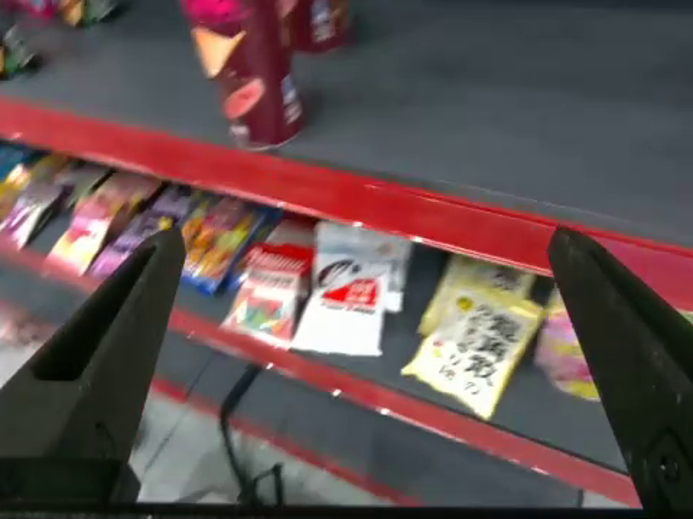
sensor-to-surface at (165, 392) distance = 118 centimetres
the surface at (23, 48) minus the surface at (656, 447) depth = 44 centimetres
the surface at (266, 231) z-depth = 87 centimetres
